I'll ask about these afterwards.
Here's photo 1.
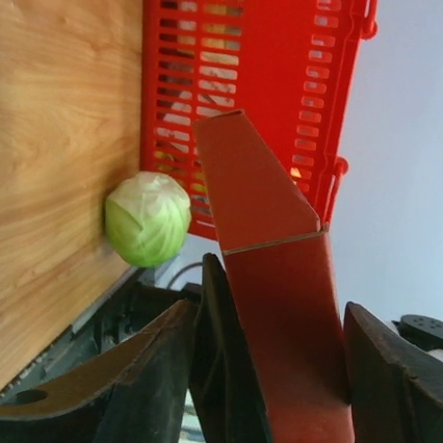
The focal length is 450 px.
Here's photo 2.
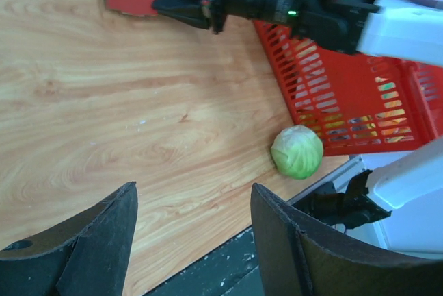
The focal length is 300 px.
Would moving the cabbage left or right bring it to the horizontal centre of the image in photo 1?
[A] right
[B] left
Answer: A
